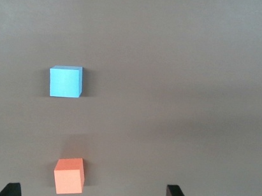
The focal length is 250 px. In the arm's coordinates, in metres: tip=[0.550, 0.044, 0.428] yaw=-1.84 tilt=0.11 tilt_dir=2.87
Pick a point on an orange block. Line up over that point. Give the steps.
Orange block: pixel (69, 175)
Where the gripper would land: (106, 85)
Offset right in the image: about -0.090 m
Offset up in the image: about -0.204 m
Image right, in the arm's axes = (cos(yaw), sin(yaw)) = (cos(-1.84), sin(-1.84)) = (-0.266, -0.964)
Image up, in the arm's axes = (-sin(yaw), cos(yaw)) = (0.964, -0.266)
Move = offset right * image right + offset up * image up = -0.090 * (-0.266, -0.964) + (-0.204) * (0.964, -0.266) = (-0.173, 0.141) m
Goal = tip + move = (0.550, 0.044) + (-0.173, 0.141) = (0.377, 0.185) m
Length of the move = sqrt((-0.173)^2 + 0.141^2) = 0.223 m
Lined up before the move (within 0.02 m)? 0.223 >= 0.02, so no
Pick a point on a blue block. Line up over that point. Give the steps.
Blue block: pixel (66, 82)
Where the gripper would land: (106, 85)
Offset right in the image: about -0.082 m
Offset up in the image: about 0.019 m
Image right, in the arm's axes = (cos(yaw), sin(yaw)) = (cos(-1.84), sin(-1.84)) = (-0.266, -0.964)
Image up, in the arm's axes = (-sin(yaw), cos(yaw)) = (0.964, -0.266)
Move = offset right * image right + offset up * image up = -0.082 * (-0.266, -0.964) + 0.019 * (0.964, -0.266) = (0.040, 0.074) m
Goal = tip + move = (0.550, 0.044) + (0.040, 0.074) = (0.590, 0.118) m
Length of the move = sqrt(0.040^2 + 0.074^2) = 0.084 m
Lined up before the move (within 0.02 m)? 0.084 >= 0.02, so no
